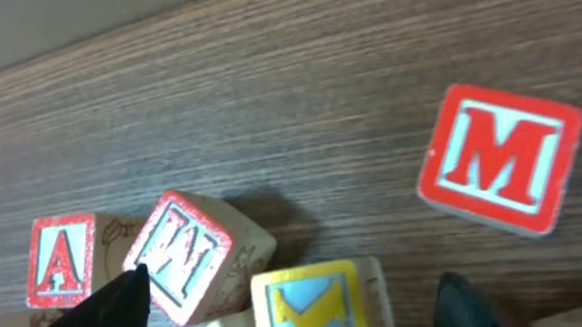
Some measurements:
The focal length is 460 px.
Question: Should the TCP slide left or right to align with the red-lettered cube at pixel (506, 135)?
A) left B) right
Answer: B)

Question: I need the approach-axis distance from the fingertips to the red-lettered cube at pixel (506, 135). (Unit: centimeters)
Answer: 2.8 centimetres

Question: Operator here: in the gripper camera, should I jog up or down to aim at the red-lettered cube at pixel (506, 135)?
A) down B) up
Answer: B)

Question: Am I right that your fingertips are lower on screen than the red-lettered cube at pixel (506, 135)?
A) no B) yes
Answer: B)

